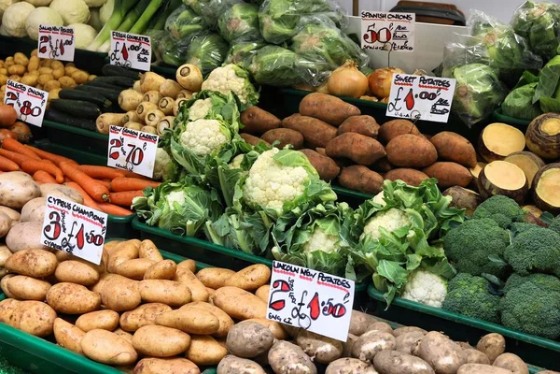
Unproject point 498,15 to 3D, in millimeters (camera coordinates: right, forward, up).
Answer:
(1568, 4719, 1227)

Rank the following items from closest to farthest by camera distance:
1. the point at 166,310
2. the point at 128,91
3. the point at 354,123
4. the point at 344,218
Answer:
the point at 166,310, the point at 344,218, the point at 354,123, the point at 128,91

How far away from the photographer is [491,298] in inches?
83.9

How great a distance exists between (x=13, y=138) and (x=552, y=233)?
9.29 feet

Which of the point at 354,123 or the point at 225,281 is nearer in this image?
the point at 225,281

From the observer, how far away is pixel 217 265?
8.42 ft

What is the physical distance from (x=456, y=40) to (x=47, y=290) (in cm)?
229

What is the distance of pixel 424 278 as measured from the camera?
7.39 ft

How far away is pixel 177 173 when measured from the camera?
3.04 meters

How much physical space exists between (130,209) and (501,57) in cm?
191

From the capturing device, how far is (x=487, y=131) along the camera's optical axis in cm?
294

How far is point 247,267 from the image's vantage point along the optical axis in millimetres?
2305

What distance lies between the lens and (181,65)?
3641 millimetres

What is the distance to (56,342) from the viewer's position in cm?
213

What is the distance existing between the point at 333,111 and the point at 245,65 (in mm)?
687

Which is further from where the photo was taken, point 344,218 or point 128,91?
point 128,91

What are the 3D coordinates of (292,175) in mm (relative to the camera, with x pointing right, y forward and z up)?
(49, 2535, 45)

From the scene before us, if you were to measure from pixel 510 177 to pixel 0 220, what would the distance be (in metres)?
2.00

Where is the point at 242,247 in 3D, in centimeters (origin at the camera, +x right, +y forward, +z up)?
(-14, 253, -23)

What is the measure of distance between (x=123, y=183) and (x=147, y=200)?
0.33 meters

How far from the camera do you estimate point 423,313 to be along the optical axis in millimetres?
2172

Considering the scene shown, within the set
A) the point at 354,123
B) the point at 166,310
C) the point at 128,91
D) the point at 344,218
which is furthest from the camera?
the point at 128,91
